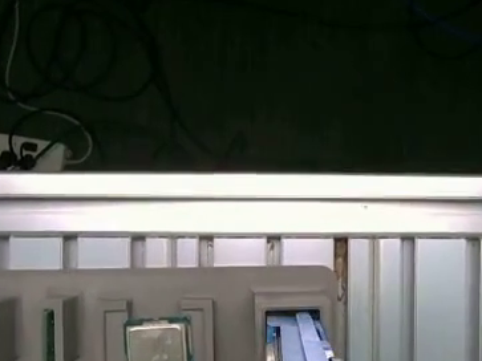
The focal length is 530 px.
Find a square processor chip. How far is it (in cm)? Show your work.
Pixel: (157, 351)
Endpoints: (125, 353), (191, 349)
Apparent size = √((191 − 125)² + (353 − 349)²) = 66 px
Real size ≈ 3.7 cm
Distance = focal length × real size ÷ apparent size = 530 × 3.7 ÷ 66 = 29.7 cm
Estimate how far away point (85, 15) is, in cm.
113.0
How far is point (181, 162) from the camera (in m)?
1.135
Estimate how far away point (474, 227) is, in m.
0.315
